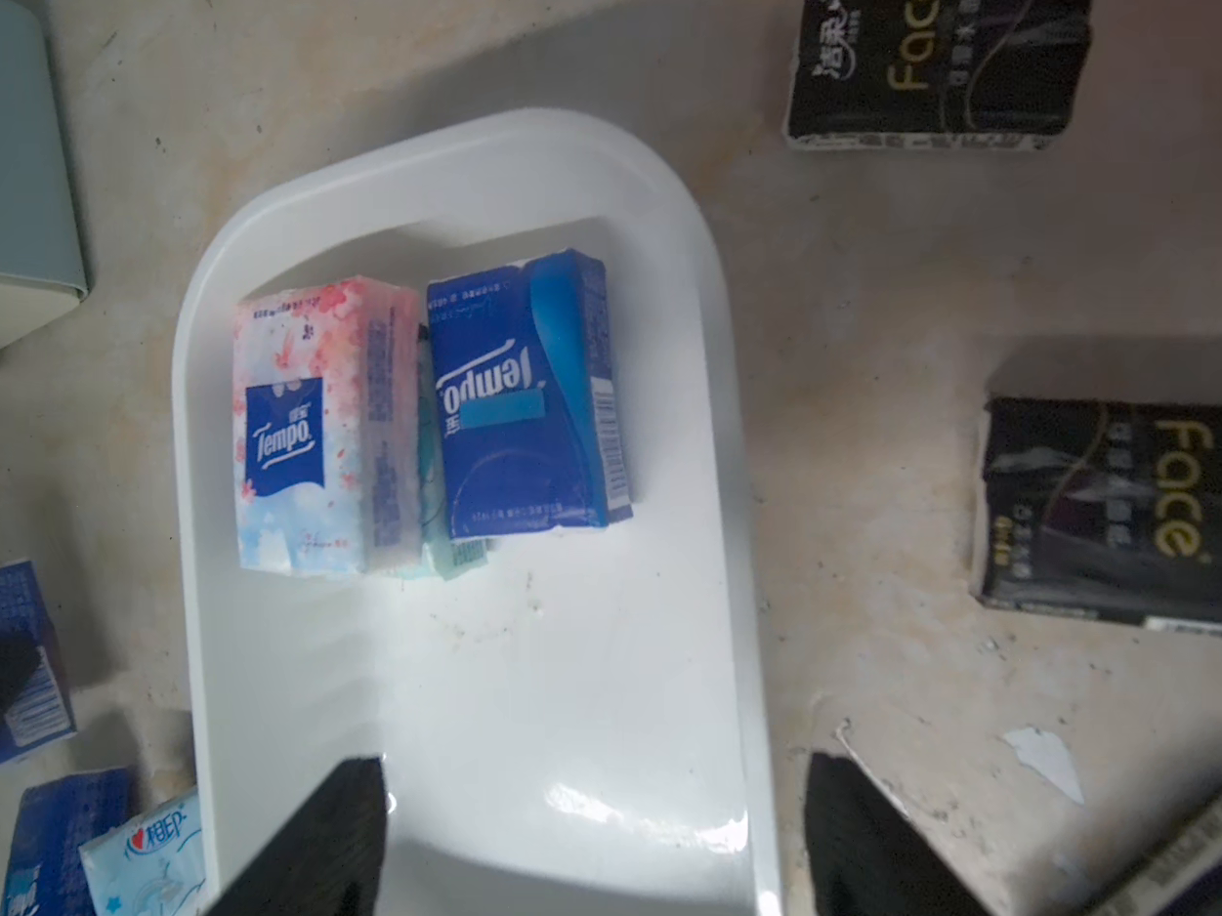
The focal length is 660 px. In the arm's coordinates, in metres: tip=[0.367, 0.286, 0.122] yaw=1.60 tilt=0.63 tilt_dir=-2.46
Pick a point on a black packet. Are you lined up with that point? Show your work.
Black packet: at (946, 26)
Where the gripper would land if lowered straight down: (715, 618)
Error right in the picture ≈ 0.056 m
Error up in the picture ≈ 0.138 m
Picture right, in the arm's axes = (cos(yaw), sin(yaw)) = (cos(1.60), sin(1.60)) = (-0.029, 1.000)
Picture up, in the arm's axes = (-sin(yaw), cos(yaw)) = (-1.000, -0.029)
Move = error right × picture right + error up × picture up = 0.056 × (-0.029, 1.000) + 0.138 × (-1.000, -0.029) = (-0.140, 0.052) m
New position = tip + move = (0.367, 0.286) + (-0.140, 0.052) = (0.227, 0.338) m
Distance to move = √((-0.140)² + 0.052²) = 0.149 m
Lined up (within 0.02 m)? 0.149 ≥ 0.02, so no
